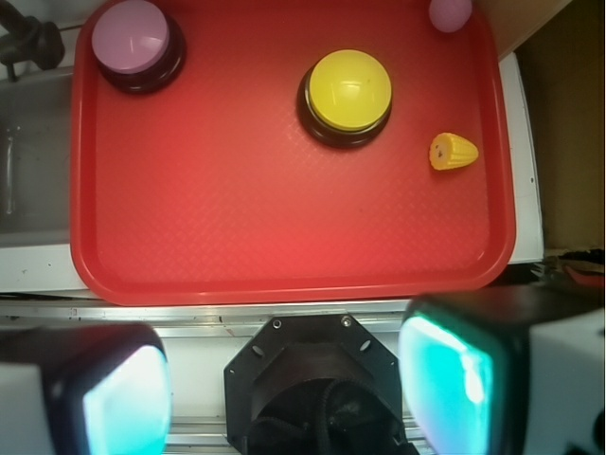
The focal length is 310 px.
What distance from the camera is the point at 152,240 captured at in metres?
0.283

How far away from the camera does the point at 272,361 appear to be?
10.20 inches

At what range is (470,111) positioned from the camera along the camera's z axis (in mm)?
301

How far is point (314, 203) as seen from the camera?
11.40 inches

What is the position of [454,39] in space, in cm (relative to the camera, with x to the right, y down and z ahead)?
(17.0, -19.7, 30.2)

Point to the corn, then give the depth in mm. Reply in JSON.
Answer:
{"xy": [452, 152], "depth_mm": 271}

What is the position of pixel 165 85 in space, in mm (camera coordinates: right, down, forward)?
(-115, -137, 287)

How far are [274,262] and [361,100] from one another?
0.157m

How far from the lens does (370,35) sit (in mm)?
298

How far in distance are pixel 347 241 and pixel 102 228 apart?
22.7 centimetres

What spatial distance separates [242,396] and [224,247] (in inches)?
5.07

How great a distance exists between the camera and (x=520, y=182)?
307mm

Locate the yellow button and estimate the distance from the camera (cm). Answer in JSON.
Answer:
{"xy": [348, 92], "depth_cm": 25.4}

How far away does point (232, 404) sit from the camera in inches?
10.28

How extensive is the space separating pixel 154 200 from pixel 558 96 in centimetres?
39.7

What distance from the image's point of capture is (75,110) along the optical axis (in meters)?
0.273
